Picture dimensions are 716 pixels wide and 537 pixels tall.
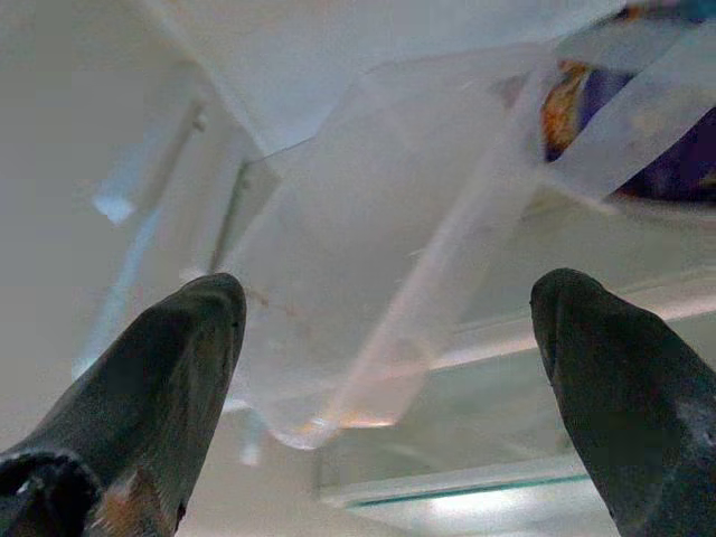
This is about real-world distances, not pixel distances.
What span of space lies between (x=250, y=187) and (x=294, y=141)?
0.174 feet

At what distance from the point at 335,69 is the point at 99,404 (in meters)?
0.318

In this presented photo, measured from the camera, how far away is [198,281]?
95 millimetres

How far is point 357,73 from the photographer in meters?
0.335

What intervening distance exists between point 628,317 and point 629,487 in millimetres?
26

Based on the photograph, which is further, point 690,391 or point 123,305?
point 123,305

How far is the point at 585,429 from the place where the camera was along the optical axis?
8.2cm

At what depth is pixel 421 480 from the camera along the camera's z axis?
1.166ft

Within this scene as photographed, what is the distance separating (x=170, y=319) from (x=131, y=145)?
235 mm

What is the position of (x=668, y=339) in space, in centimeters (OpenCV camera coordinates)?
(4.7, 1.2, 6.8)

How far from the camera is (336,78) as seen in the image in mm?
338

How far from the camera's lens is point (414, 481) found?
1.170 ft

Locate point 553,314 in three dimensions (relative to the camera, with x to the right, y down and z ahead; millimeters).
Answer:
(39, 10, 91)

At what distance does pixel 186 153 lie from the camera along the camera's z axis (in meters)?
0.315

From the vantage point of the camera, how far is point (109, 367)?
2.52 inches

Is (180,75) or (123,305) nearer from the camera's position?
(123,305)
